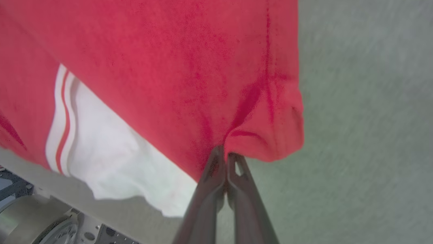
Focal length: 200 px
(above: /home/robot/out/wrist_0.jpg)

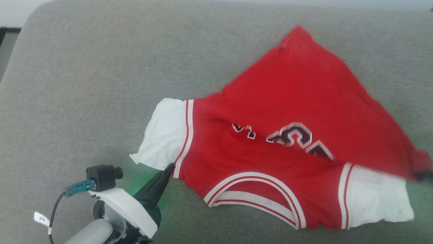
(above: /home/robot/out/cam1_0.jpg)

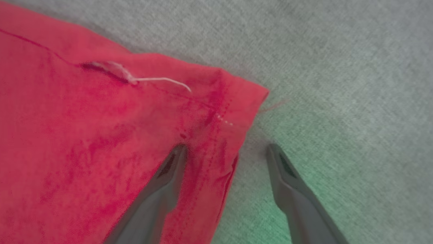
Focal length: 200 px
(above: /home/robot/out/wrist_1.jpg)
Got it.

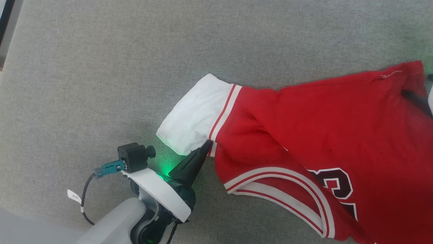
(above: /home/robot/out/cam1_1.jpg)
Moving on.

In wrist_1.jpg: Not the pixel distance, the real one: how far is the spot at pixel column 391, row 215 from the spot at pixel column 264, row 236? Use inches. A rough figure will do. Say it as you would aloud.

Three inches

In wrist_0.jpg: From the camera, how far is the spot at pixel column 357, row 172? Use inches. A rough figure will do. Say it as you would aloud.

Five inches

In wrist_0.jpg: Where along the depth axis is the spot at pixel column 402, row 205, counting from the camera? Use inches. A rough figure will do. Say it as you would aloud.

Six inches

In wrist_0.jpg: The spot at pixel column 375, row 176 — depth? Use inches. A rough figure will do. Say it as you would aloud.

Five inches

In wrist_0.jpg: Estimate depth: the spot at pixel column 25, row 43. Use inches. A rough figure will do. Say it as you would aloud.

Five inches

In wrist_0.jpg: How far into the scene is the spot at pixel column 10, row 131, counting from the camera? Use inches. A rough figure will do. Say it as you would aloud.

Six inches

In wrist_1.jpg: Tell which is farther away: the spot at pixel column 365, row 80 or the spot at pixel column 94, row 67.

The spot at pixel column 365, row 80

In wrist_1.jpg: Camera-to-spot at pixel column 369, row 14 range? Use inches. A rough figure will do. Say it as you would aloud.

Four inches

